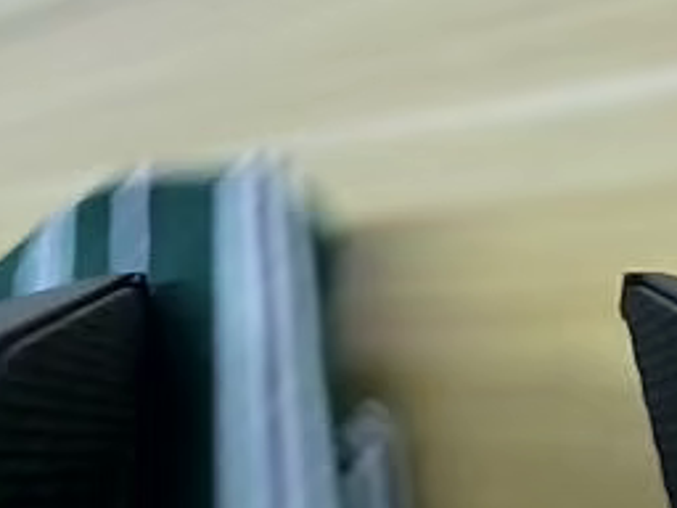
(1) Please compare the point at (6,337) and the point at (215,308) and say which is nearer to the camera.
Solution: point at (6,337)
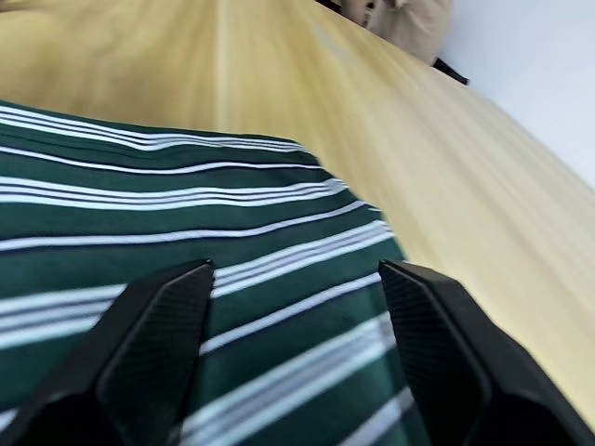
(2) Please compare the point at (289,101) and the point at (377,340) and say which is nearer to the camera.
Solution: point at (377,340)
